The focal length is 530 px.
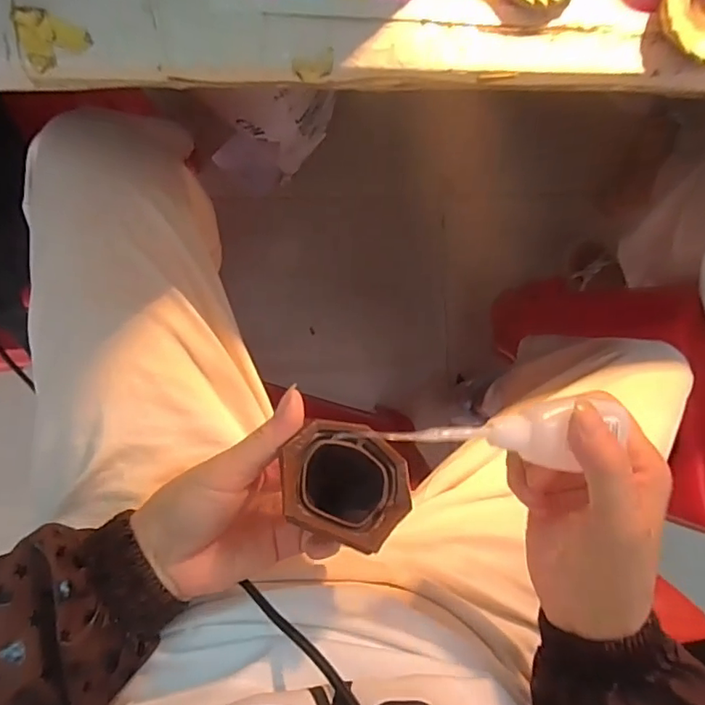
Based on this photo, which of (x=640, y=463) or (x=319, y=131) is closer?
(x=640, y=463)

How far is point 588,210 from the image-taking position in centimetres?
103.2

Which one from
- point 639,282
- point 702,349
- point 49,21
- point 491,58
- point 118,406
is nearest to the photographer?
point 49,21

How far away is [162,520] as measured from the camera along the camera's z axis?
0.852 feet

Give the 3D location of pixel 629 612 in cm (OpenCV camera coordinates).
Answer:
(12.8, 12.0, 24.2)

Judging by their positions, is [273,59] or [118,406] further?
[118,406]

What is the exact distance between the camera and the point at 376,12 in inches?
9.76

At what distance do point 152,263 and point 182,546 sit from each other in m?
0.167

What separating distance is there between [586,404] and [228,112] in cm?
73.2

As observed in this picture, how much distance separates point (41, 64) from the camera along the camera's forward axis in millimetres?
227

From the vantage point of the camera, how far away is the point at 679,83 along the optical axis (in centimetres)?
27.8

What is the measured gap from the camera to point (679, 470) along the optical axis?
667 millimetres

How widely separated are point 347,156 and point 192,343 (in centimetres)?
67.5

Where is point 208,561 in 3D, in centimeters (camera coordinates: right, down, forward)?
(-7.6, 11.0, 27.3)

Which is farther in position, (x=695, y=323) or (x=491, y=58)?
(x=695, y=323)

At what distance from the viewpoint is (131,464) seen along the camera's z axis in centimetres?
31.3

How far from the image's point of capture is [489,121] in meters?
0.951

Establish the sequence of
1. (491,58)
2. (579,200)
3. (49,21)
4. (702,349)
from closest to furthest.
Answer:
(49,21)
(491,58)
(702,349)
(579,200)

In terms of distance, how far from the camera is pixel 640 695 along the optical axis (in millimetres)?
244

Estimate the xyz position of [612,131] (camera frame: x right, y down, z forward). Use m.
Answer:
(0.456, -0.387, 0.973)

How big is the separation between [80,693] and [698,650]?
27.34 inches

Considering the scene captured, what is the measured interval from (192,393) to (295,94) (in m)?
0.600

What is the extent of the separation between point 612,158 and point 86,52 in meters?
0.977
